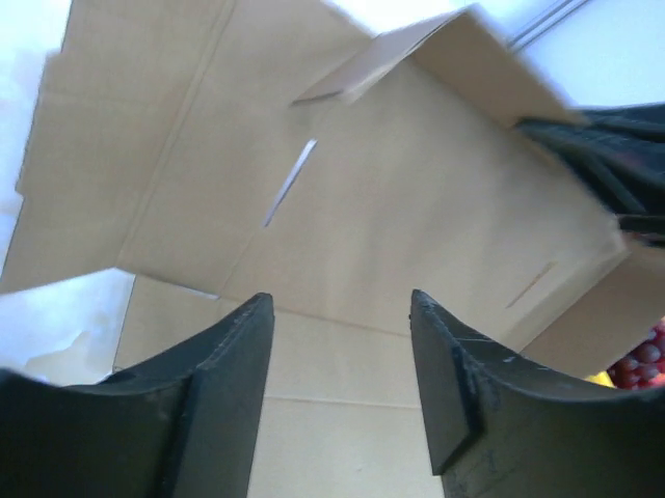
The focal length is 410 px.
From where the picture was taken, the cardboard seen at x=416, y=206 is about 26.9 cm away.
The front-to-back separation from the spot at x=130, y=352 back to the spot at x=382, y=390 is 10.3 cm.
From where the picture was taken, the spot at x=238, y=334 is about 10.2 cm away.
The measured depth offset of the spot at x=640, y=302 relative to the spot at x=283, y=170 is 12.4 cm.
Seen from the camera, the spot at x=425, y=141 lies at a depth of 23.9 cm.
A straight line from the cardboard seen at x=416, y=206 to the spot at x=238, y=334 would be 19.1 cm long.
